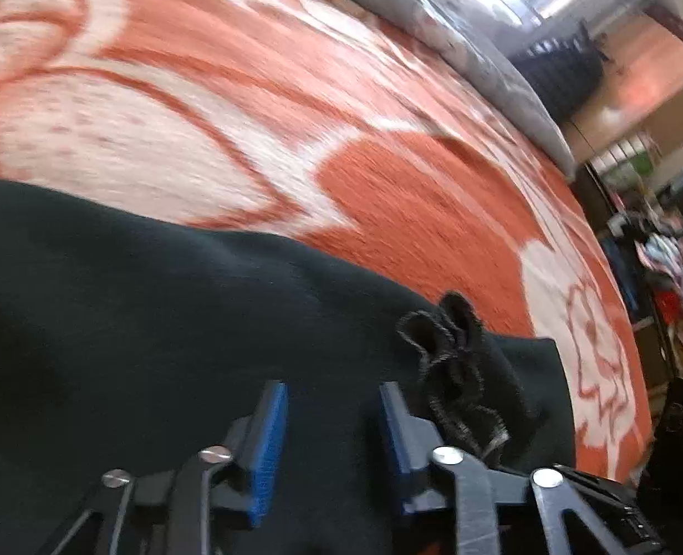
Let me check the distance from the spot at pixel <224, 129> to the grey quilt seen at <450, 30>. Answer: 90.3cm
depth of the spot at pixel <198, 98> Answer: 23.5cm
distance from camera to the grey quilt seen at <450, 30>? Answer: 76.5cm
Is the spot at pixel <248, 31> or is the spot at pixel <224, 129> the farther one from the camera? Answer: The spot at pixel <248, 31>
